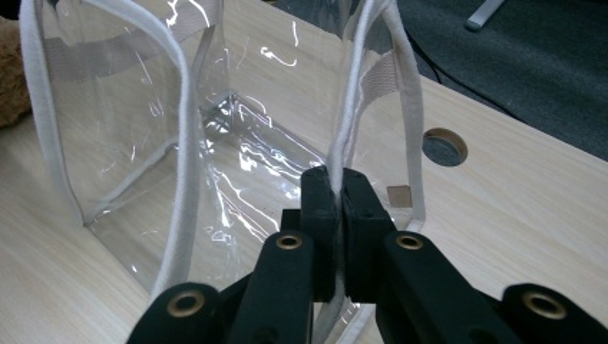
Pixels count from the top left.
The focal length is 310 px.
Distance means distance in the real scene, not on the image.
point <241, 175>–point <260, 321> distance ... 26.3 centimeters
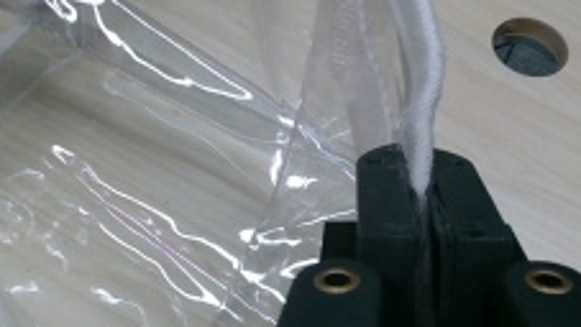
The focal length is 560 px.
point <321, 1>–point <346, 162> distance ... 12.4 centimeters
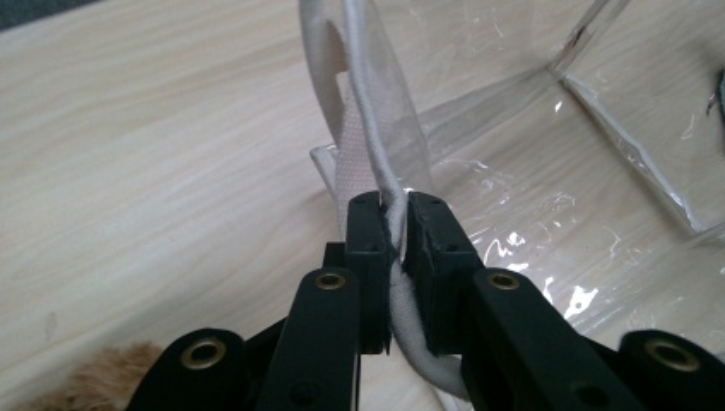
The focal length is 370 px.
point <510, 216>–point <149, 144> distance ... 27.6 centimeters
